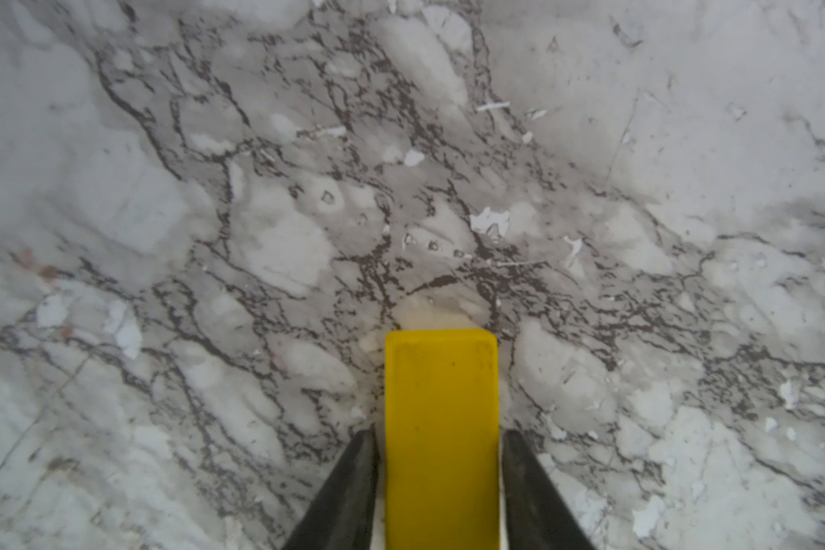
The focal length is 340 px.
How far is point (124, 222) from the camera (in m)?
0.093
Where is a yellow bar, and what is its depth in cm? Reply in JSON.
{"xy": [442, 365], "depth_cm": 8.9}
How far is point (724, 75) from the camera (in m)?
0.124
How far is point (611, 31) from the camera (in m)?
0.118
